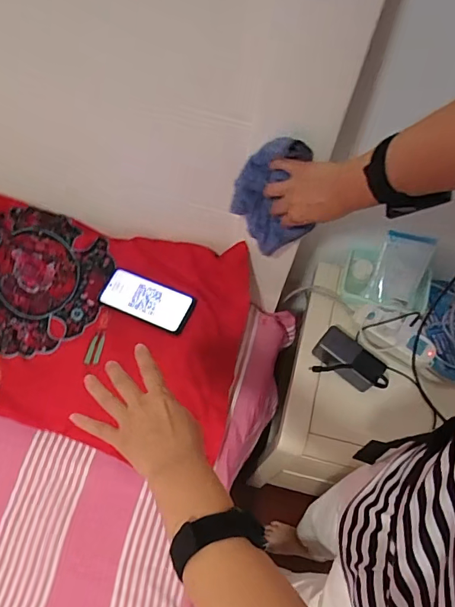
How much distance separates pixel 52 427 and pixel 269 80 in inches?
25.77

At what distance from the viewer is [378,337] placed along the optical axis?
2.804ft

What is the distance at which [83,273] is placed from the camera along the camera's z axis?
2.808ft

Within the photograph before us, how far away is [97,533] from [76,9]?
868mm

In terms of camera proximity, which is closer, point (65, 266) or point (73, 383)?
point (73, 383)

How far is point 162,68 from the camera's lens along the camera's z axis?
861mm

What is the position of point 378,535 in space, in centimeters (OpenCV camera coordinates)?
(14.1, 22.2, 37.9)

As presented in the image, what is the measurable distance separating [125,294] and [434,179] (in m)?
0.518

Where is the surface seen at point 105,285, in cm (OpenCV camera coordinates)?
(-22.8, -1.1, 83.3)

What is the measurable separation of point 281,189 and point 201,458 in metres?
0.416

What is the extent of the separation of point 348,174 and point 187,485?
40.5 centimetres

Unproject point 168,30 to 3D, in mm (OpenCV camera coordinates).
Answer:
(-94, -379, 784)

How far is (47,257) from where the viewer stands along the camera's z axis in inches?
32.88

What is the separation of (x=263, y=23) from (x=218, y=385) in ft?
1.684

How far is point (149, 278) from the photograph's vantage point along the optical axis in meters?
0.831

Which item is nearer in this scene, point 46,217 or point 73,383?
point 73,383

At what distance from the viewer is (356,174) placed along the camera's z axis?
552 millimetres

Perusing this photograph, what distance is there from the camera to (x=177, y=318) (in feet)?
2.537

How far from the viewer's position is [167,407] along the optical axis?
1.276ft

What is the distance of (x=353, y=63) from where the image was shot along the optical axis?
0.735 meters
